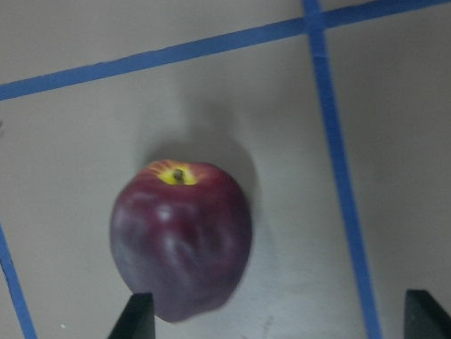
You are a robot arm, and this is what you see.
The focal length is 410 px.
<question>Lateral shift needed to align the end effector with the red apple?
(a) left 4.4 centimeters (b) right 4.4 centimeters</question>
<answer>a</answer>
<question>Along the tool's pointing axis, how far past the tip is the red apple?
(a) 10.5 centimeters (b) 4.8 centimeters (c) 22.8 centimeters (d) 2.2 centimeters</question>
<answer>b</answer>
<question>What is the vertical displacement of the red apple from the gripper axis in the gripper's frame?</question>
<answer>Up 1.5 centimeters.</answer>
